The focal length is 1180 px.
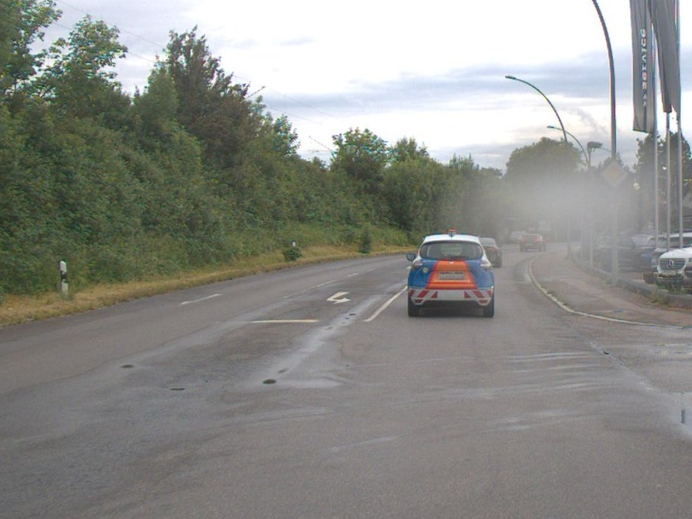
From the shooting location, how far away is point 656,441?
29.3 feet

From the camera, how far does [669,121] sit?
3449 cm

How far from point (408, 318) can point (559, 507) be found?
16912 millimetres

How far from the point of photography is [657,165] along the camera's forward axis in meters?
37.2

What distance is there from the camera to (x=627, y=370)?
13936 millimetres

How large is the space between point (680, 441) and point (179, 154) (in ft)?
136

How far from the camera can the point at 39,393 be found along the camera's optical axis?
12.7 m

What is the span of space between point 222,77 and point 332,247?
53.9ft

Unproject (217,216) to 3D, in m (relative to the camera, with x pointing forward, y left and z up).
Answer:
(49.44, 5.24, 1.71)

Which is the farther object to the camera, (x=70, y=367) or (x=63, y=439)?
(x=70, y=367)

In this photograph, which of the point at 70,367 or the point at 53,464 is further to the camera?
the point at 70,367

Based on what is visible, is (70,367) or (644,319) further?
(644,319)

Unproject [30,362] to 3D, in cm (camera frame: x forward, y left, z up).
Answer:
(1645, 419, -131)

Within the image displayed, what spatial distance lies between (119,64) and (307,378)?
27.9m

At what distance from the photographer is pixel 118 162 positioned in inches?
1681

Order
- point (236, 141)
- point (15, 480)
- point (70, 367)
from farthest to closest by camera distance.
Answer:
point (236, 141) → point (70, 367) → point (15, 480)

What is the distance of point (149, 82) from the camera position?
57906 millimetres

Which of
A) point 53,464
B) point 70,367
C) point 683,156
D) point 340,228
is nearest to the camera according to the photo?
point 53,464

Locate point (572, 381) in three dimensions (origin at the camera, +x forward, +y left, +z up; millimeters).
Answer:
(12938, -2495, -1294)

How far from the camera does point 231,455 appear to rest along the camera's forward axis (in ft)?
28.3

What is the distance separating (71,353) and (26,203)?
16.2 metres

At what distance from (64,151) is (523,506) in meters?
31.4

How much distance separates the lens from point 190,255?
44.4m
